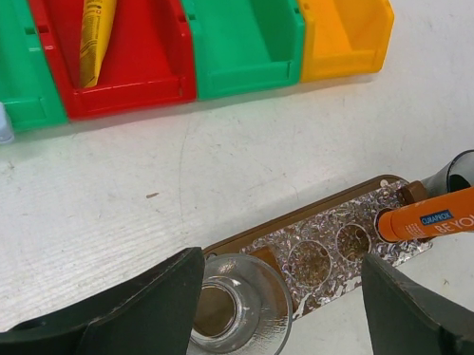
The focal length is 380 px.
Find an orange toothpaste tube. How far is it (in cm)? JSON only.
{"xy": [454, 212], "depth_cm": 26.6}
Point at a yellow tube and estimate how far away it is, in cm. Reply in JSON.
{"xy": [98, 30], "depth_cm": 35.1}
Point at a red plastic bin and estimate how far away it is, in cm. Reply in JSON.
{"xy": [148, 64], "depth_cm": 39.5}
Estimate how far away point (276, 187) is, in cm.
42.8
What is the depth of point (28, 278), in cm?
32.8
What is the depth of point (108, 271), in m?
0.35
